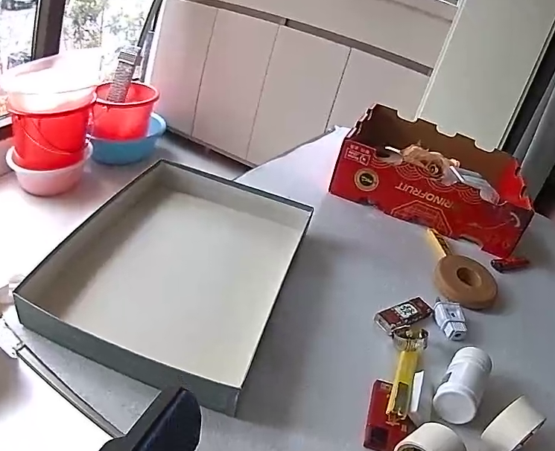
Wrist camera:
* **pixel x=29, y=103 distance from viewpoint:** 49.5 in.
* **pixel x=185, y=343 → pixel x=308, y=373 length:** 4.3 in.
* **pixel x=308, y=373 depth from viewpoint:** 14.9 in.
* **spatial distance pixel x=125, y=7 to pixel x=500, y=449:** 79.1 in.
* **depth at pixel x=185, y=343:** 14.7 in.
